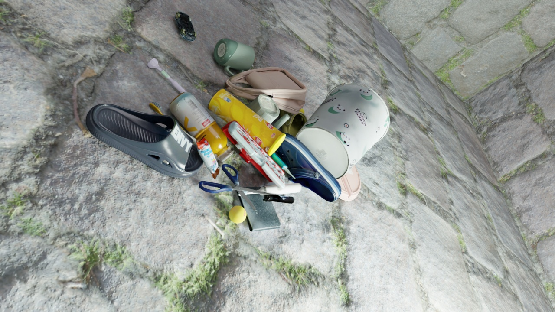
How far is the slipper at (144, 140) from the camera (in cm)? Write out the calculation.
Edges: (91, 107), (201, 166)
Real size across the view ~ 26.4 cm
Size in the image = sqrt((201 - 91)**2 + (166 - 107)**2) = 125 px
Focal length ~ 400 px
Distance from the camera = focal length * real size / size in the image = 400 * 26.4 / 125 = 84.5 cm
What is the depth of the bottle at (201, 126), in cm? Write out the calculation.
Edges: (176, 97), (228, 157)
Real size across the view ~ 19.5 cm
Size in the image = sqrt((228 - 176)**2 + (157 - 97)**2) = 79 px
Distance from the camera = focal length * real size / size in the image = 400 * 19.5 / 79 = 98.7 cm
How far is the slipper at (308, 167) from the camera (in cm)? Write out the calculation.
Edges: (280, 144), (334, 201)
Real size across the view ~ 22.3 cm
Size in the image = sqrt((334 - 280)**2 + (201 - 144)**2) = 79 px
Distance from the camera = focal length * real size / size in the image = 400 * 22.3 / 79 = 112.9 cm
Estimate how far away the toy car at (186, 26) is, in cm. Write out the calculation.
Edges: (179, 11), (190, 41)
Real size across the view ~ 9.6 cm
Size in the image = sqrt((190 - 179)**2 + (41 - 11)**2) = 32 px
Distance from the camera = focal length * real size / size in the image = 400 * 9.6 / 32 = 120.0 cm
